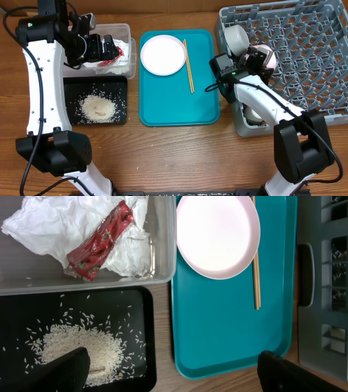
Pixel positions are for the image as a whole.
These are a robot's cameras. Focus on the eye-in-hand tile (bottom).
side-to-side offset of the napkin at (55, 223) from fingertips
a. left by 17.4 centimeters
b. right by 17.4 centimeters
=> a.
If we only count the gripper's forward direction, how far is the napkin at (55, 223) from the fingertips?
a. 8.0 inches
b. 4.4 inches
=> a.
